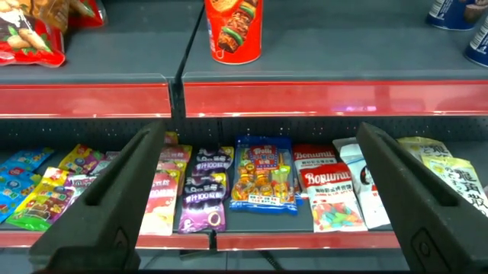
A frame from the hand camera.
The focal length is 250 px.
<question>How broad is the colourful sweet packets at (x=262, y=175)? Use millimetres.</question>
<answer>149 mm.</answer>
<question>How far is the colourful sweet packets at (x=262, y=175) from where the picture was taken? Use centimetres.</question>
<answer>63.8 cm.</answer>
